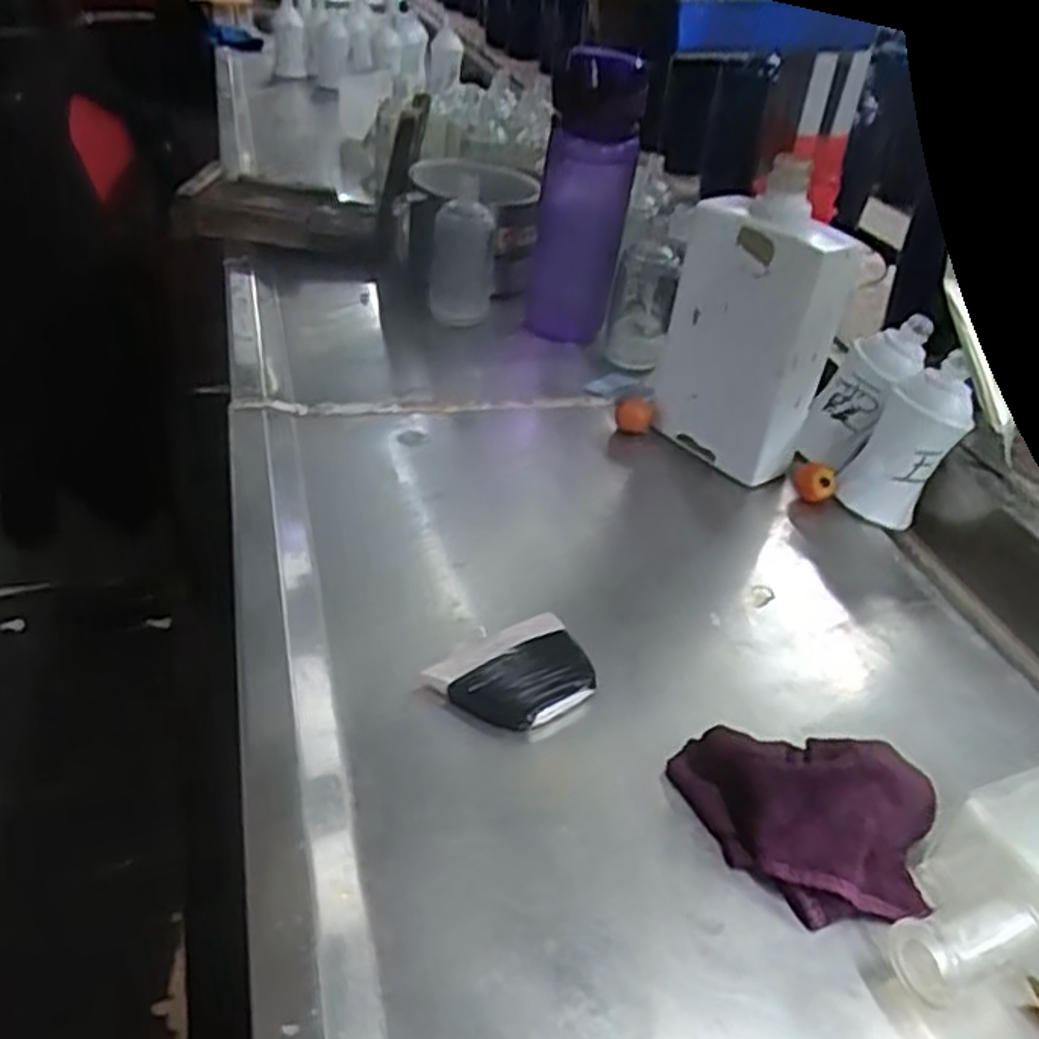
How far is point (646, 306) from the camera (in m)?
0.752
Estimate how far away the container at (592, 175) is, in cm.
76.7
